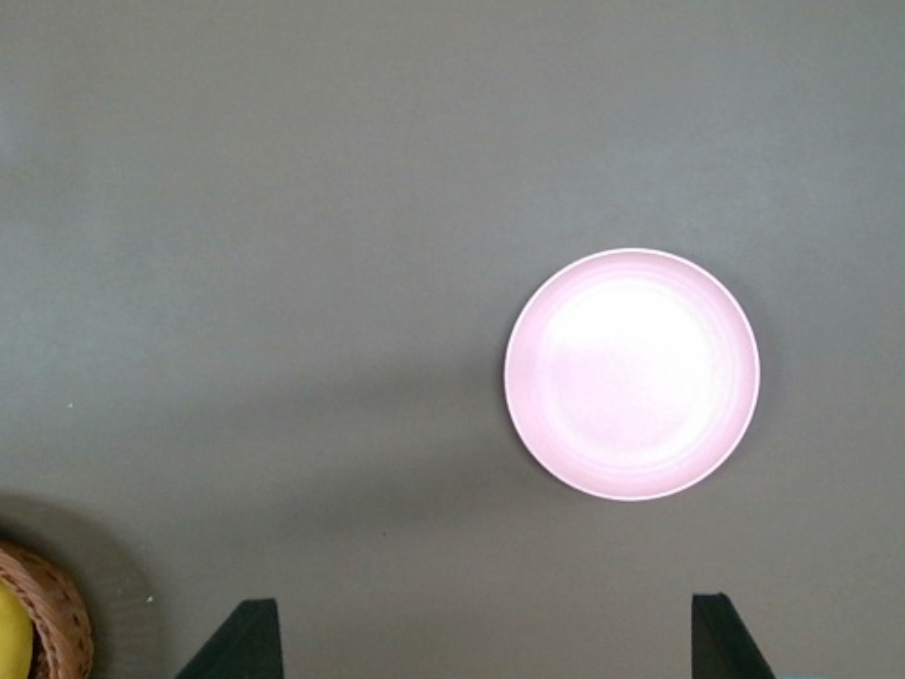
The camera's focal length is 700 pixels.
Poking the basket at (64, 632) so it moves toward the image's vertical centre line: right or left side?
left
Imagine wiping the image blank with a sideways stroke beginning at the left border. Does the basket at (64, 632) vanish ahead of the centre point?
yes
